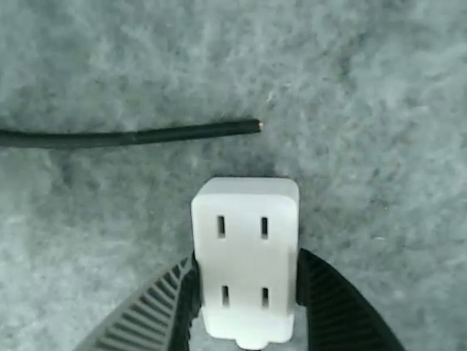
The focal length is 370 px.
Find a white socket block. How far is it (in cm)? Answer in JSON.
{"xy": [244, 216], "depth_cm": 10.5}
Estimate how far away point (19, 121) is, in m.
0.11
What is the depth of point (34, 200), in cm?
12.4
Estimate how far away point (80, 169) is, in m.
0.12
